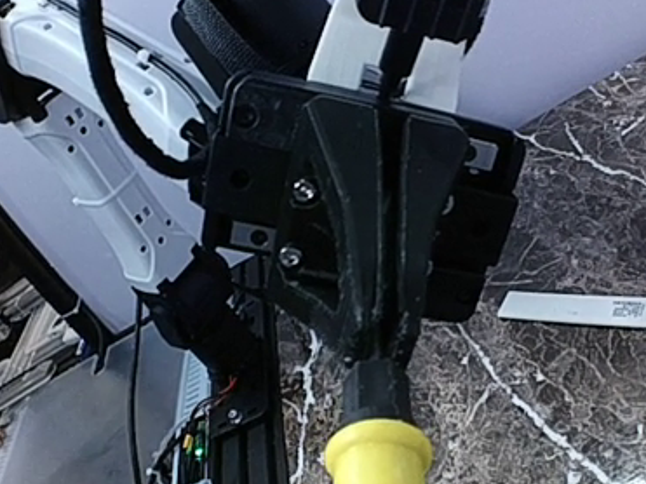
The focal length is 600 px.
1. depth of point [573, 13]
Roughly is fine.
About 70 centimeters
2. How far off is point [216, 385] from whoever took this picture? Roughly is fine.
About 61 centimeters
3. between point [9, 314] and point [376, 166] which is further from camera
Point [9, 314]
